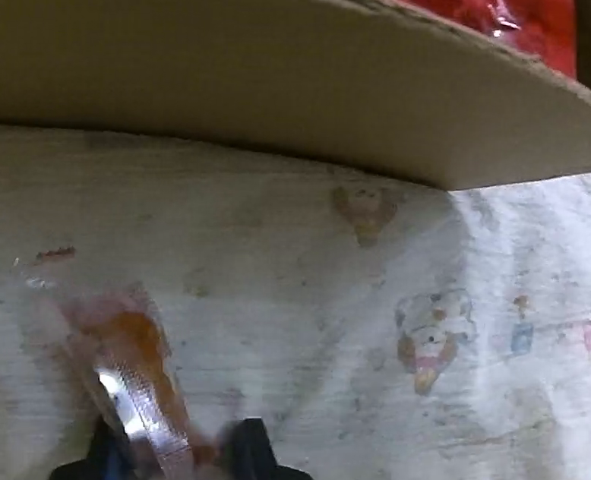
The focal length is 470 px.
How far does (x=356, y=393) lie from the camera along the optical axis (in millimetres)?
119

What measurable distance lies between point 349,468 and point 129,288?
0.243ft

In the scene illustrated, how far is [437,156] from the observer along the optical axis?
10.8 cm

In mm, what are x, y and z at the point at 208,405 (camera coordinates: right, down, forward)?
(-21, 41, 108)

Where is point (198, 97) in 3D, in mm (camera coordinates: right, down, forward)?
(-18, -28, 88)

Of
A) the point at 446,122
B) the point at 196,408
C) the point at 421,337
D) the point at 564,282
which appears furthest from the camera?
the point at 564,282

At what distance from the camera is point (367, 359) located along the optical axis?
0.123 metres

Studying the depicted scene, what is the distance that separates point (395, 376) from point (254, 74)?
87 millimetres

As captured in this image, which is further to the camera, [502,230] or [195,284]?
[502,230]

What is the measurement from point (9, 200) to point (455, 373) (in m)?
0.134

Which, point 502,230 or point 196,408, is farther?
point 502,230

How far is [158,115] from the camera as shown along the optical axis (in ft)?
0.334

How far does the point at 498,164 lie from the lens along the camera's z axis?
0.105 meters

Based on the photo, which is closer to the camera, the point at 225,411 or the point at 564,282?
the point at 225,411

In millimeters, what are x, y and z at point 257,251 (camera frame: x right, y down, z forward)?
(-10, 3, 124)

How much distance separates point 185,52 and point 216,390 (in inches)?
3.12

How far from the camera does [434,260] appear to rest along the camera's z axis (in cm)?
13.9

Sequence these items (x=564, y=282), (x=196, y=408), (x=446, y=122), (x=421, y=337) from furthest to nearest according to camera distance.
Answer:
(x=564, y=282) > (x=421, y=337) > (x=196, y=408) > (x=446, y=122)

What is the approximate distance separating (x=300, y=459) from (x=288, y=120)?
82 mm

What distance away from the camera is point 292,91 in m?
0.081

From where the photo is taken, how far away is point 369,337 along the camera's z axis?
0.410 feet

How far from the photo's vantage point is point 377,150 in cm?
11.4

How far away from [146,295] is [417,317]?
0.075 metres
